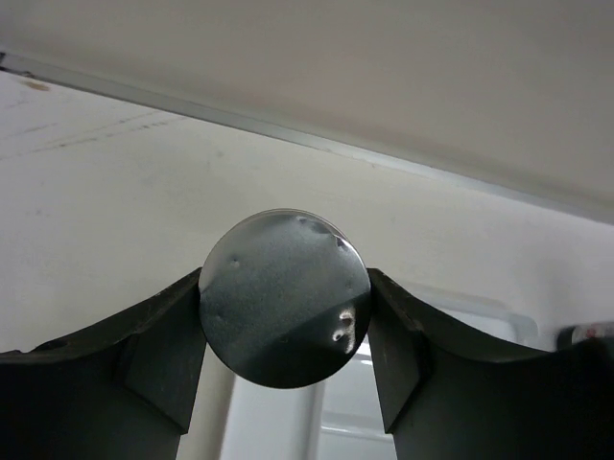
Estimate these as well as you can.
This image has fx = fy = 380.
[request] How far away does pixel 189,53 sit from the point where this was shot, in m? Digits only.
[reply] 0.443
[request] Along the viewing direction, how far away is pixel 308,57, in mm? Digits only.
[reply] 417
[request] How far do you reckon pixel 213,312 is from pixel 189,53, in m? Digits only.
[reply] 0.417
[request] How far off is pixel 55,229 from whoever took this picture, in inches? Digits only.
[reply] 16.5
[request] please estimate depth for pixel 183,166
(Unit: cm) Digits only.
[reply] 47.6
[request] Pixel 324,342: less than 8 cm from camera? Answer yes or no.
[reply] No.
